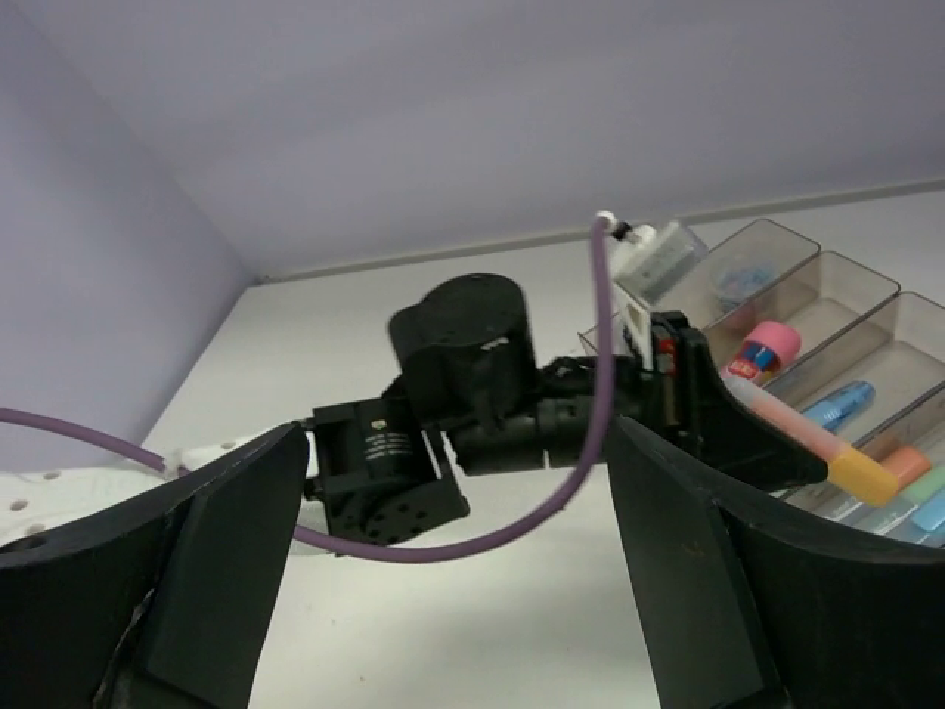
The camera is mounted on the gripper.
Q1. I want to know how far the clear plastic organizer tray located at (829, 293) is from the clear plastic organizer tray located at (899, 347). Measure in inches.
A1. 3.2 inches

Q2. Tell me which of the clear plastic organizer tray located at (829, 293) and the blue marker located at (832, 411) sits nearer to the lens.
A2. The blue marker

